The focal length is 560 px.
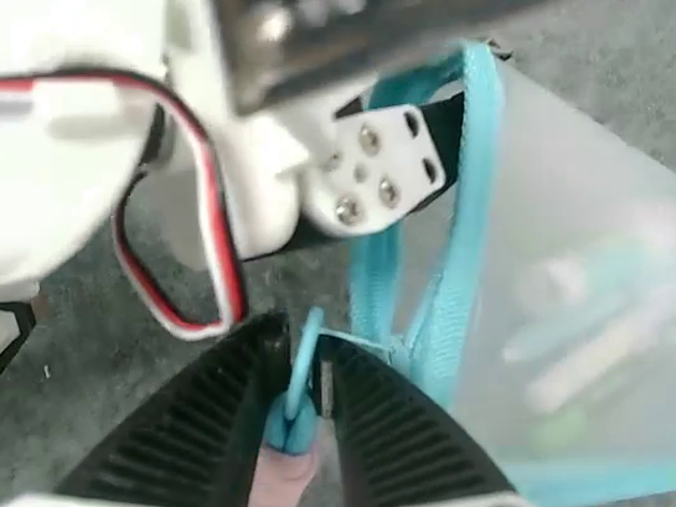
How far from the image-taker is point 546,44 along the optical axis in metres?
0.280

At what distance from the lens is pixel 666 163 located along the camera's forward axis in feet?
0.938

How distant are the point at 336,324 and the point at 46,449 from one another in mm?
126

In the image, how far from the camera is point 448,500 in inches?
3.11

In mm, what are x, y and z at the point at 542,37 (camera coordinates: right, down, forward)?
(103, -109, 280)

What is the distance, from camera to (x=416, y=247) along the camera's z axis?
0.856 ft

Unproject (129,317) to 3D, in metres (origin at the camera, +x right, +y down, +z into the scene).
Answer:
(-0.086, 0.027, 0.233)

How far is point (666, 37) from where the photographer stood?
29.1 centimetres

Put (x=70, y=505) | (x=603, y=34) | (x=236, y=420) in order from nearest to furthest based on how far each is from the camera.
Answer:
(x=70, y=505) < (x=236, y=420) < (x=603, y=34)

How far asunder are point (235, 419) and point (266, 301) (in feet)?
0.490

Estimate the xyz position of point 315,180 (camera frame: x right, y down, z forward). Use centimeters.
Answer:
(-0.4, -1.5, 11.1)

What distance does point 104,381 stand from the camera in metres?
0.229

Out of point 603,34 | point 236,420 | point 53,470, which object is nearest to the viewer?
point 236,420

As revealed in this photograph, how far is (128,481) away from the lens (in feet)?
0.261

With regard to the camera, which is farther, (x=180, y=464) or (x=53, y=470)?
(x=53, y=470)

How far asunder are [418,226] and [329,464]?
0.374 ft

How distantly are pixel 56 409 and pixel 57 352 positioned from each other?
0.073 ft

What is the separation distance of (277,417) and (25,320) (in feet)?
0.525

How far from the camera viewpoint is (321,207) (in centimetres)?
11.2

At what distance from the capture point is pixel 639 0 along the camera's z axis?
29.1 cm

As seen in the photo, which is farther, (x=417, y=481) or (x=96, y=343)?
(x=96, y=343)

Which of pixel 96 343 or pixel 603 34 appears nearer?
pixel 96 343

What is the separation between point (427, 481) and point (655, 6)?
1.003 ft
